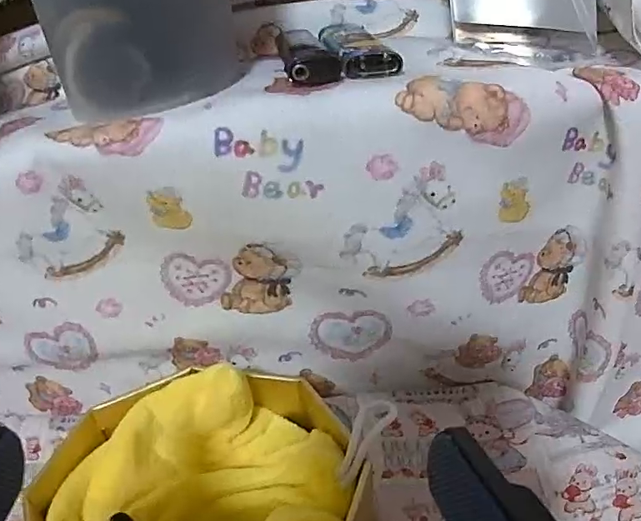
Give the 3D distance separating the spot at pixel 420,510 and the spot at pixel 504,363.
approximately 8.6 cm
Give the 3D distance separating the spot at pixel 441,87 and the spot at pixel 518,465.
approximately 15.8 cm
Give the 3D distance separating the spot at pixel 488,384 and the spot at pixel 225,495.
approximately 14.1 cm
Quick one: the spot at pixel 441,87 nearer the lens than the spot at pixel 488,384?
yep
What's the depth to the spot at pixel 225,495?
approximately 18.1 cm
